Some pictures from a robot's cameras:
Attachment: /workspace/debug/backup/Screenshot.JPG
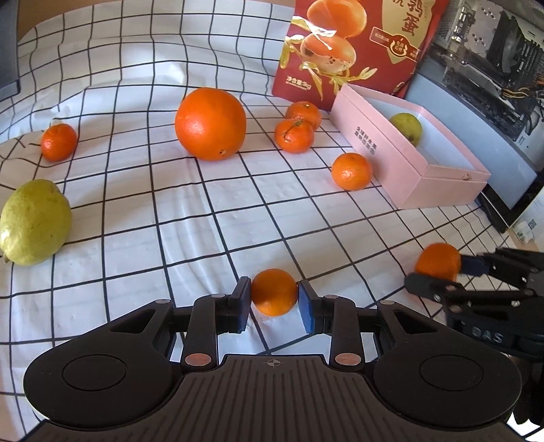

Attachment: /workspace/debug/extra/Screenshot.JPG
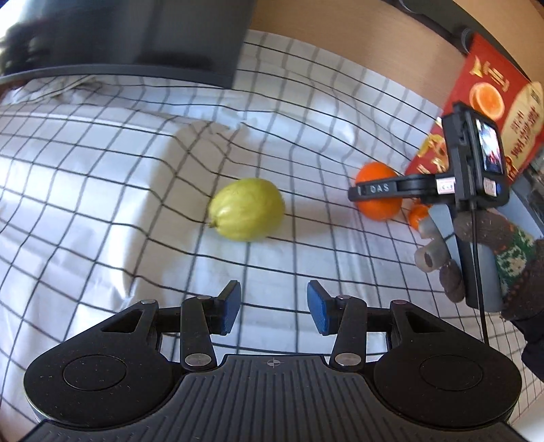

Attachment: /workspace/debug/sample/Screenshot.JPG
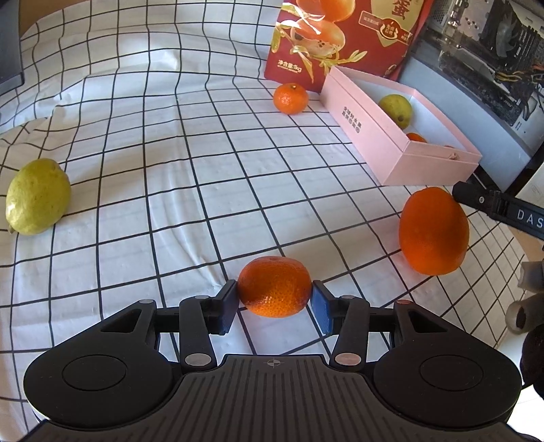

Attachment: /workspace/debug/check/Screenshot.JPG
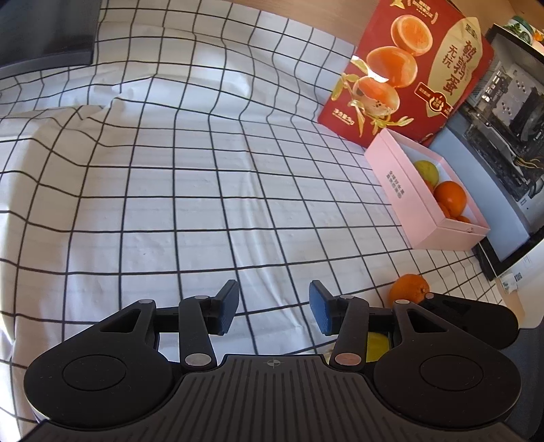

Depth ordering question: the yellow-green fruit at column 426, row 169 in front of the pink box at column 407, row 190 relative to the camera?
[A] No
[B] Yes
[A] No
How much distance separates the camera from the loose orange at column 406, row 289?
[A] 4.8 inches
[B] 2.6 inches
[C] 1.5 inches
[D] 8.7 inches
[D] 8.7 inches
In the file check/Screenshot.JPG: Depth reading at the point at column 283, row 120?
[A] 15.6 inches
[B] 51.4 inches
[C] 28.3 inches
[A] 15.6 inches
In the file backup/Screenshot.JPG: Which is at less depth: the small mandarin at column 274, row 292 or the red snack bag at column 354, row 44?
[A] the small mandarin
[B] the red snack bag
[A] the small mandarin
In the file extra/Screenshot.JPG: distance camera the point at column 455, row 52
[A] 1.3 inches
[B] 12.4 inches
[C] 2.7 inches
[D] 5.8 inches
[B] 12.4 inches
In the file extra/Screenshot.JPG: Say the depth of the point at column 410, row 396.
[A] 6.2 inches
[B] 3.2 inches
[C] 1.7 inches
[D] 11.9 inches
[C] 1.7 inches
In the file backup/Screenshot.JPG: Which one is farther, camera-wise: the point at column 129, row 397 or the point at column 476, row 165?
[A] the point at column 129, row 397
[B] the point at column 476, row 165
[B] the point at column 476, row 165
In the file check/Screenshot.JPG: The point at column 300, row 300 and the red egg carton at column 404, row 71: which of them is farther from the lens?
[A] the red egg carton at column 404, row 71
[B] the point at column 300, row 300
[A] the red egg carton at column 404, row 71
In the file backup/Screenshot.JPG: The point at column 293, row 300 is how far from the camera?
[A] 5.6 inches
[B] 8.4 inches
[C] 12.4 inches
[A] 5.6 inches
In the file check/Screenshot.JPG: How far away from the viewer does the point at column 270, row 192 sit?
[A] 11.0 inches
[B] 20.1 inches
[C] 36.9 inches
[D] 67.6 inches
[A] 11.0 inches
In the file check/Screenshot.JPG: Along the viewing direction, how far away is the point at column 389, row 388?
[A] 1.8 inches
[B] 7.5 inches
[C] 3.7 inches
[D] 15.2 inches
[A] 1.8 inches
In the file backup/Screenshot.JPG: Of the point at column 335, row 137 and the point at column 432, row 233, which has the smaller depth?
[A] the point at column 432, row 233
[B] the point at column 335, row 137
[A] the point at column 432, row 233
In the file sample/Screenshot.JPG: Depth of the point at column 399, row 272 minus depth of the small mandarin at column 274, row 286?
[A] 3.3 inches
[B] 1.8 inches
[A] 3.3 inches
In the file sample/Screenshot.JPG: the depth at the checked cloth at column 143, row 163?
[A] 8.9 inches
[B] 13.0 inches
[A] 8.9 inches
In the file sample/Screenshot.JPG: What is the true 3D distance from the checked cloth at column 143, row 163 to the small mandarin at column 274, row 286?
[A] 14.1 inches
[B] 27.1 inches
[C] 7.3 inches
[C] 7.3 inches
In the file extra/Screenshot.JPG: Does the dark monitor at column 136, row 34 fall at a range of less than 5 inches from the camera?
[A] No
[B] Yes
[A] No
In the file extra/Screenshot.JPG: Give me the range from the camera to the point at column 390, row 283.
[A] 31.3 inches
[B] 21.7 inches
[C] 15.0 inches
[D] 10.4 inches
[D] 10.4 inches
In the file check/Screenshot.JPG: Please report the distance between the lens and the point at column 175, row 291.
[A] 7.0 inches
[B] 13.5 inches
[A] 7.0 inches
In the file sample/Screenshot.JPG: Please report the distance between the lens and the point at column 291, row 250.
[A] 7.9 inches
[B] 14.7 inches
[A] 7.9 inches
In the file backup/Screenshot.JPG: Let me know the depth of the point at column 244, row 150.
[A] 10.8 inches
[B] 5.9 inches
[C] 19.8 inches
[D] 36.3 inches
[A] 10.8 inches
